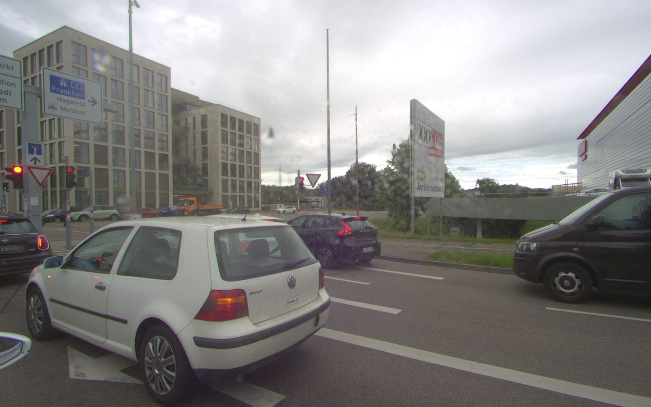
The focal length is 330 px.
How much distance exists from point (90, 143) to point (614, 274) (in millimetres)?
62117

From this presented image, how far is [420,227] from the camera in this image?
120 ft

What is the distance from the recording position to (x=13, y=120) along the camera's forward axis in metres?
58.8

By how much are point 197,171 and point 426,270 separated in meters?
71.6

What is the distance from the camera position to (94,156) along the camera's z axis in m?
51.4

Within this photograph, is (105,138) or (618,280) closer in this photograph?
(618,280)

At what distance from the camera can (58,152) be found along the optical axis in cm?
5007

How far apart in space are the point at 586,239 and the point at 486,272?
3.20 meters

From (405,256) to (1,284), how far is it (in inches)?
383

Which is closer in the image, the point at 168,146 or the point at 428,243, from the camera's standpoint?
the point at 428,243

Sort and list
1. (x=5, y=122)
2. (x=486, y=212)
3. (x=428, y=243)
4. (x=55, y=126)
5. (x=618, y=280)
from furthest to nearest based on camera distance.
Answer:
1. (x=5, y=122)
2. (x=55, y=126)
3. (x=486, y=212)
4. (x=428, y=243)
5. (x=618, y=280)

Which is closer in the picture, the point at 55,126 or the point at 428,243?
the point at 428,243

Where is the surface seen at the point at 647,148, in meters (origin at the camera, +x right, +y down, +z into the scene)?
(66.40, -12.17, 68.80)

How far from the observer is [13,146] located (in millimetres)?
58845

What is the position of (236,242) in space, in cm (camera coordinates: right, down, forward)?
(-78, 28, 289)

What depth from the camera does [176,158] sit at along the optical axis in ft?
247

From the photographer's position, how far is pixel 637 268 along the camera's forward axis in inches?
201

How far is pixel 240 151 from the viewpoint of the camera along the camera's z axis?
79.8 metres

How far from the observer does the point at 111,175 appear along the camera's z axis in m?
53.7

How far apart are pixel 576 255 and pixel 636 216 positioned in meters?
1.64

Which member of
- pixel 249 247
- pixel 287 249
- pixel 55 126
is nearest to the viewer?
pixel 249 247

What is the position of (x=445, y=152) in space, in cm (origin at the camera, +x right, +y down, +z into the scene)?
(679, -315, 1900)

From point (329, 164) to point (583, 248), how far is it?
14907mm
